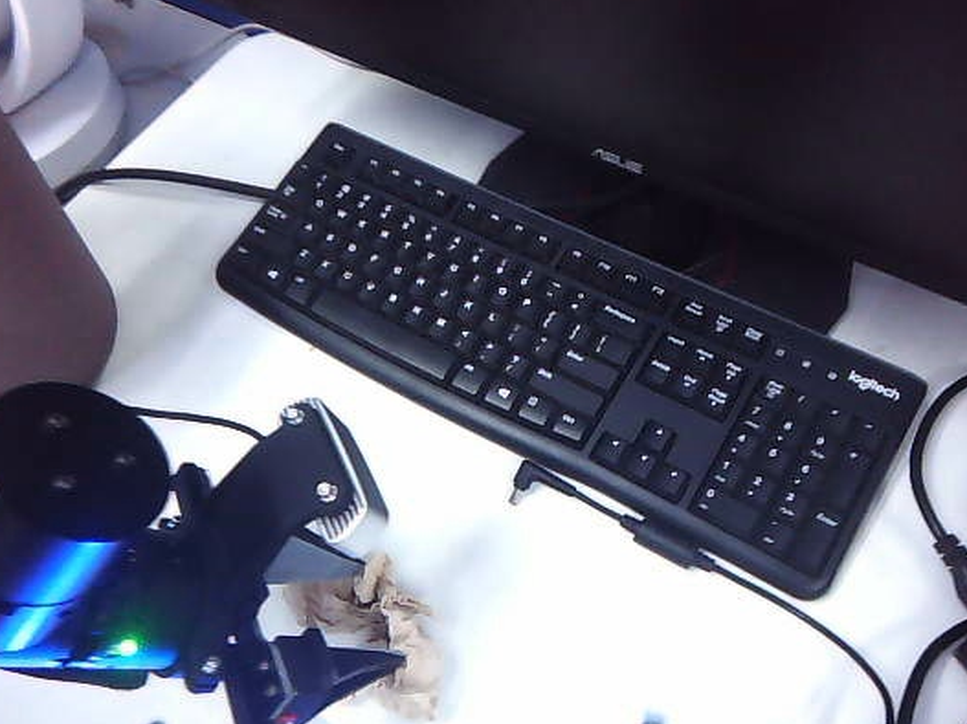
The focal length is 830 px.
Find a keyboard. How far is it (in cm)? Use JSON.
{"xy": [744, 429], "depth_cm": 49.3}
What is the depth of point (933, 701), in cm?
43.9
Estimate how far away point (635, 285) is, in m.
0.538
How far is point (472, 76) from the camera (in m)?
0.466
